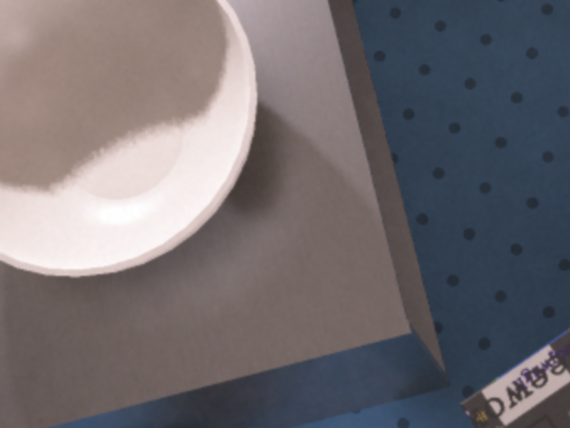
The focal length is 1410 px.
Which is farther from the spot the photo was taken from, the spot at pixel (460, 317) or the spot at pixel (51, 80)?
spot at pixel (460, 317)
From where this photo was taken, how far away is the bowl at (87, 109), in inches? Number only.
26.0
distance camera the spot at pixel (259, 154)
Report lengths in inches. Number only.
25.3
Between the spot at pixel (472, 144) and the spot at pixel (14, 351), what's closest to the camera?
spot at pixel (14, 351)
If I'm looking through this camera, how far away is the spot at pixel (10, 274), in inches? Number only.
25.7
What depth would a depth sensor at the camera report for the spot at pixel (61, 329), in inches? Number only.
25.3
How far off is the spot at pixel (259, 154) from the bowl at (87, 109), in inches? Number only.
3.3
